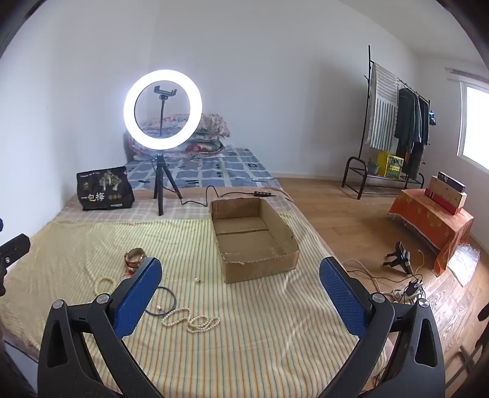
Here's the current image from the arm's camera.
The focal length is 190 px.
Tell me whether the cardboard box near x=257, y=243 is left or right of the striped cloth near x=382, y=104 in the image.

Left.

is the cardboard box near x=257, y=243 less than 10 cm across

No.

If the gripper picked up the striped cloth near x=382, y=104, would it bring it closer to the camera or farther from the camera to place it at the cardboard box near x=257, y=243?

Closer.

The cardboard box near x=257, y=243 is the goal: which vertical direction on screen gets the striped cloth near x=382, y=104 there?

Down.

